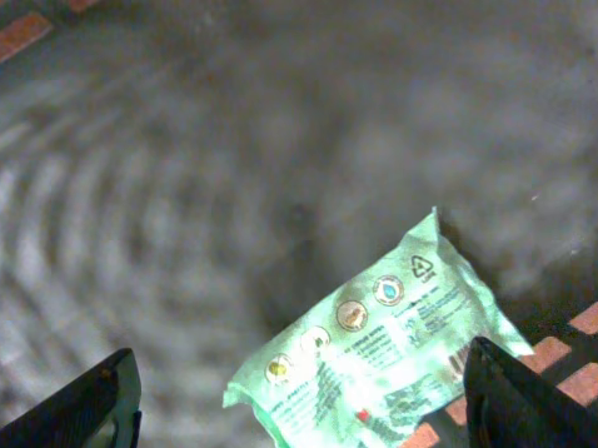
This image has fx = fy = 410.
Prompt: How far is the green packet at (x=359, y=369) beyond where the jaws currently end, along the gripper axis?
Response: Roughly 4.4cm.

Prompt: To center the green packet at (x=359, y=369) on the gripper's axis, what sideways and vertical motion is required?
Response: Move the gripper 2.6cm right and 4.5cm down.

